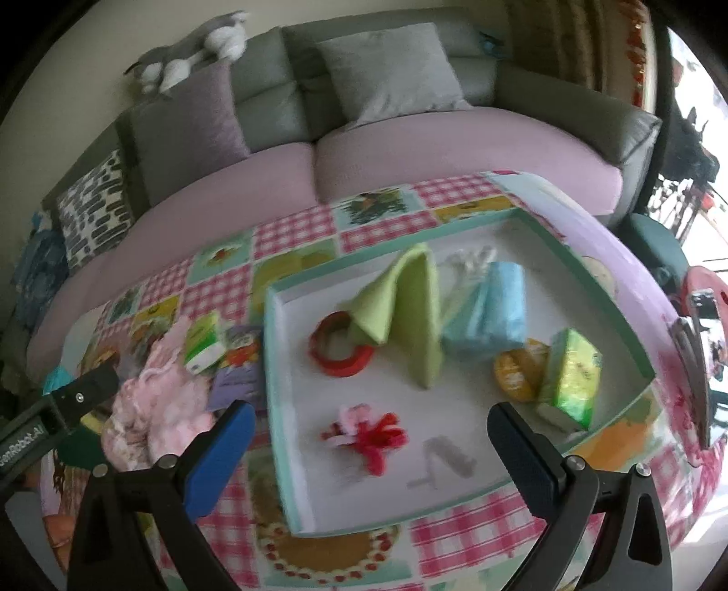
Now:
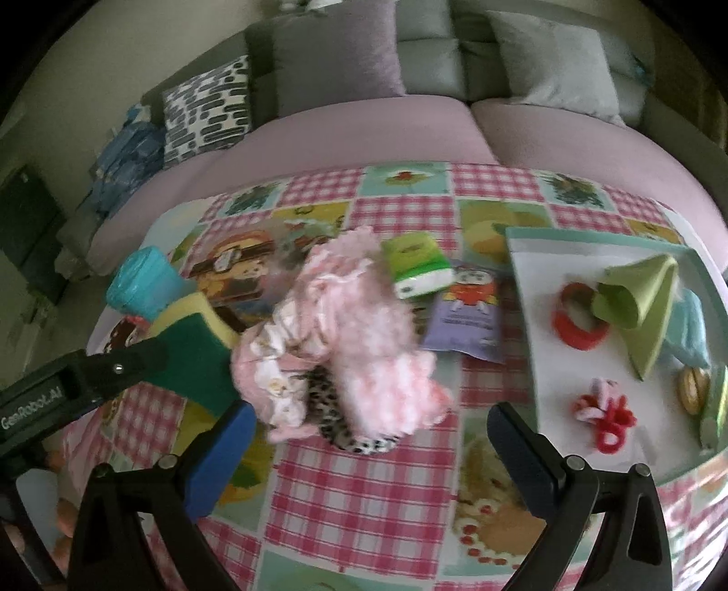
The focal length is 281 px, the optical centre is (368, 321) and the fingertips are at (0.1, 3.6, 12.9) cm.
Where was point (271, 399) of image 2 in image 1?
[125, 462]
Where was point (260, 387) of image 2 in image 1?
[117, 456]
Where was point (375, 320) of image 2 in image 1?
[181, 395]
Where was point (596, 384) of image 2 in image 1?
[337, 413]
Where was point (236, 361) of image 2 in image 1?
[103, 442]
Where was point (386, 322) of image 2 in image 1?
[192, 394]
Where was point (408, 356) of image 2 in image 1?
[187, 419]
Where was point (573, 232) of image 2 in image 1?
[349, 257]
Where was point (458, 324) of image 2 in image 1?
[229, 385]
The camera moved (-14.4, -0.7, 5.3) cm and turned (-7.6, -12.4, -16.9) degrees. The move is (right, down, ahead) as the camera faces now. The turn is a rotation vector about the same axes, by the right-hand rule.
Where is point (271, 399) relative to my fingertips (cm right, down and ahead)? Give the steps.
Same point in image 1: (125, 462)
Lens distortion: too large to triangulate
Depth by eye ≈ 15.7 cm
Right of the camera ≈ -5.9 cm
Down from the camera ≈ 4.7 cm
From the fingertips = (right, down, depth) - fingertips = (-5.9, 4.7, 15.7) - (0.1, 3.6, 12.9) = (-6.0, 1.1, 2.8) cm
Between the fingers? no
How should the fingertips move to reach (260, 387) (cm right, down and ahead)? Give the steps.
Same point in image 1: (117, 456)
Lens distortion: too large to triangulate
Depth by eye ≈ 15.7 cm
Right of the camera ≈ -6.5 cm
Down from the camera ≈ 4.0 cm
From the fingertips = (right, down, depth) - fingertips = (-6.5, 4.0, 15.7) - (0.1, 3.6, 12.9) = (-6.6, 0.4, 2.8) cm
Between the fingers? no
